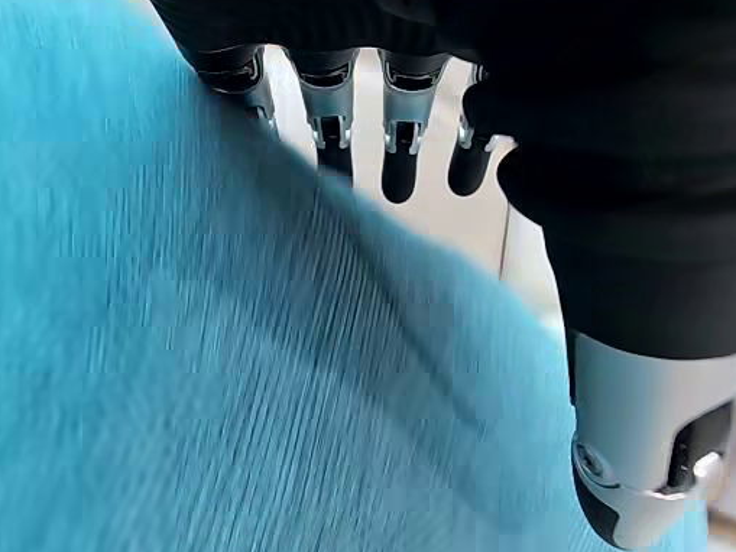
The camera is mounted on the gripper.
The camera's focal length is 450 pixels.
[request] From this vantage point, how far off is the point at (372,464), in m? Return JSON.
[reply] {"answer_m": 0.104}
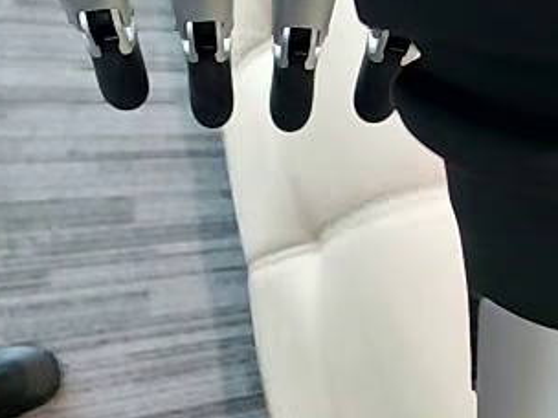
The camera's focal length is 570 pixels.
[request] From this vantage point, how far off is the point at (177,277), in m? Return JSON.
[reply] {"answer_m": 0.648}
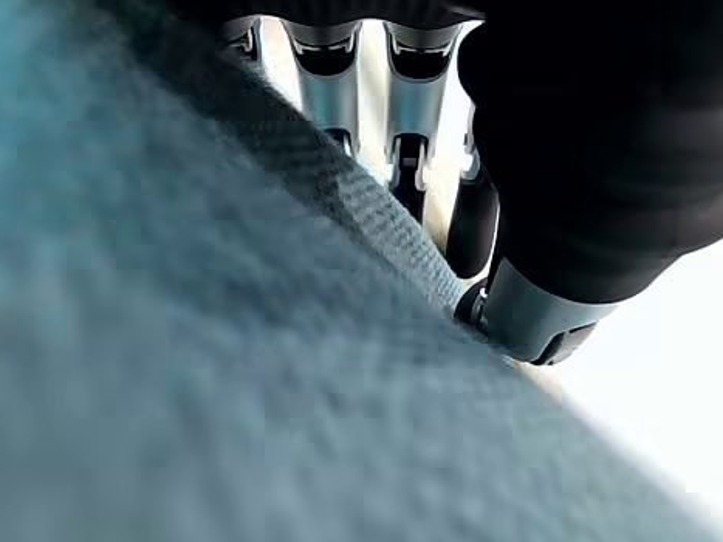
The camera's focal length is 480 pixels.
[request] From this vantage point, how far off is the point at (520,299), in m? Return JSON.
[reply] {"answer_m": 0.085}
